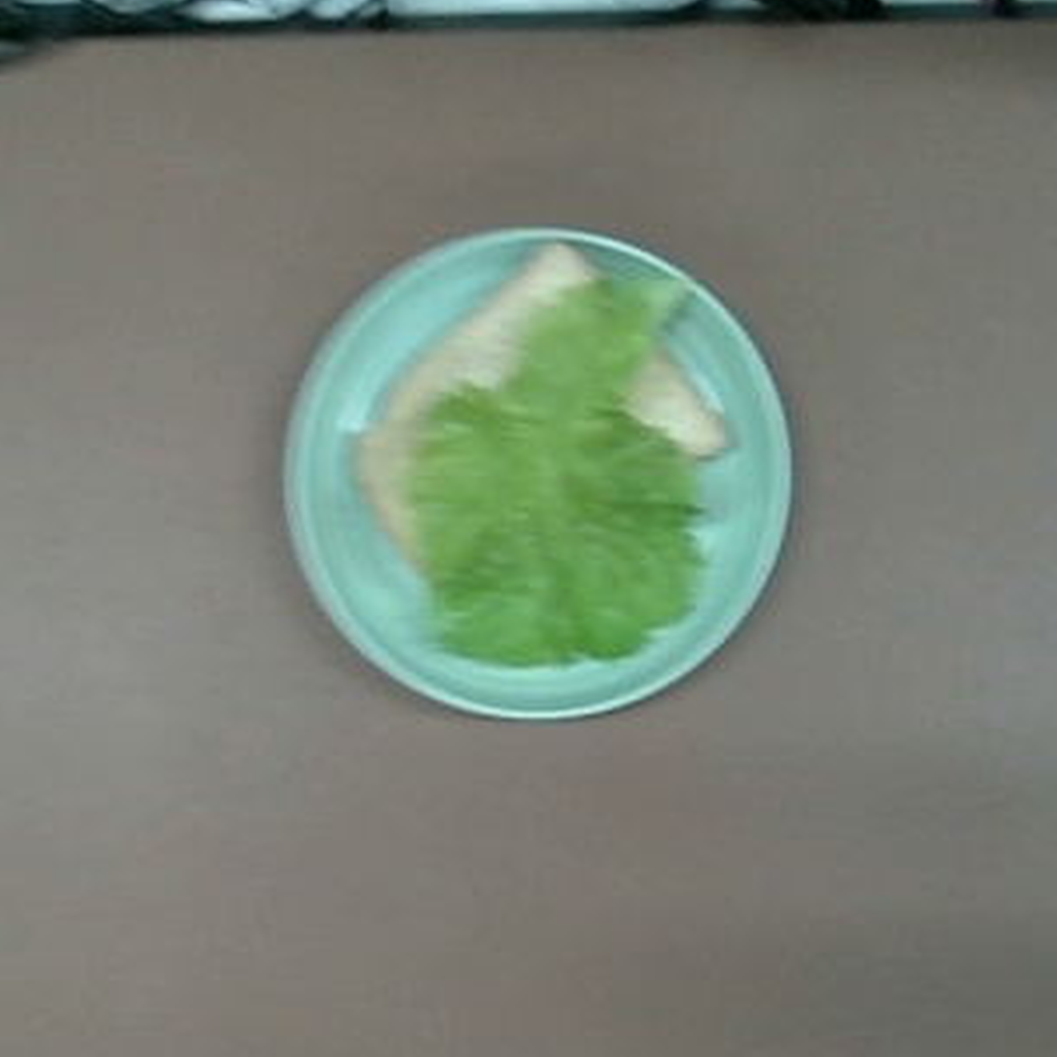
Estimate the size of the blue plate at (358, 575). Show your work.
Physical size ≈ 20.3 cm
Edge pixels: (285, 474), (789, 474)
Size in the image = 789 - 285 = 504 px
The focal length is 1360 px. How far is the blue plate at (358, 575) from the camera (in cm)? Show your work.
Depth = focal length · physical size / size in the image = 1360 · 20.3 / 504 = 54.8 cm
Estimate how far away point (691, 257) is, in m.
0.565
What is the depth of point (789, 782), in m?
0.563
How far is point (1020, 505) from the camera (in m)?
0.554
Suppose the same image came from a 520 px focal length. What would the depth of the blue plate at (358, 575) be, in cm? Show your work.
Depth = focal length · physical size / size in the image = 520 · 20.3 / 504 = 20.9 cm
